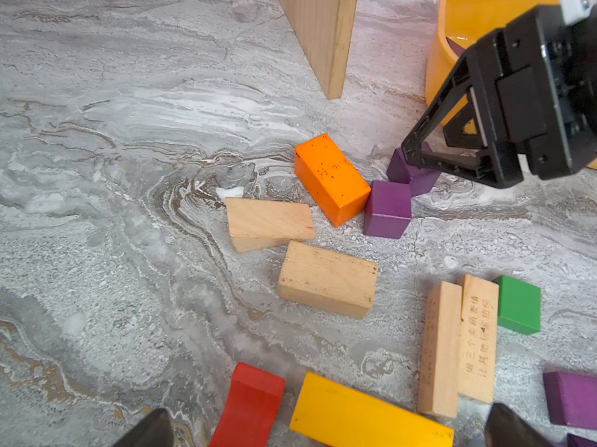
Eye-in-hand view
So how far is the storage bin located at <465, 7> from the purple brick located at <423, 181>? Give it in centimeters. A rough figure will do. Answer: 21 centimeters.
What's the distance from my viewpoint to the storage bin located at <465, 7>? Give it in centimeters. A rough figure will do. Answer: 33 centimeters.
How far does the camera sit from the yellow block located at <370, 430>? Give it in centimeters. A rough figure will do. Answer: 17 centimeters.
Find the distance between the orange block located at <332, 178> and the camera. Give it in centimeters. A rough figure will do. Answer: 23 centimeters.
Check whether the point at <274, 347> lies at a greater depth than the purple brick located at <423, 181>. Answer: No.
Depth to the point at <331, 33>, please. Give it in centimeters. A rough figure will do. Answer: 26 centimeters.
